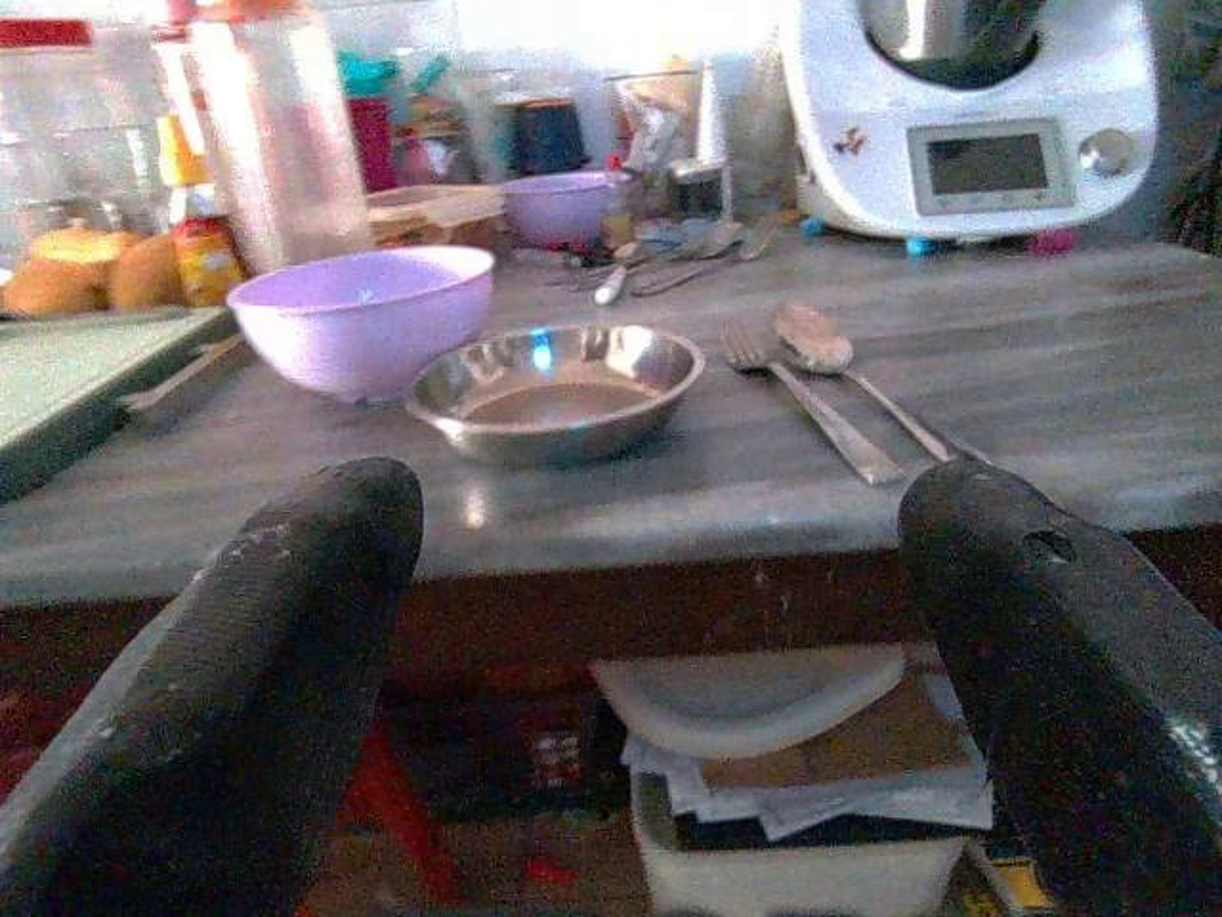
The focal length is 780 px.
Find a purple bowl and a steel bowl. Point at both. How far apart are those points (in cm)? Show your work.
Purple bowl: pixel (358, 316), depth: about 38.1 cm
Steel bowl: pixel (554, 390), depth: about 39.0 cm
Gap in the image plane: about 10.2 cm
Depth gap = 39.0 - 38.1 = 0.9 cm
Straight-line distance = sqrt(gap in the image plane^2 + depth gap^2) = sqrt(10.2^2 + 0.9^2) = 10.2 cm
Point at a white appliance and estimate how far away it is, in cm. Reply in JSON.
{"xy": [984, 115], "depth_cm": 62.4}
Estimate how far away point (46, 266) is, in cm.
61.9
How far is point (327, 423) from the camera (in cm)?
39.6
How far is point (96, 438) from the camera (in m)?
0.406
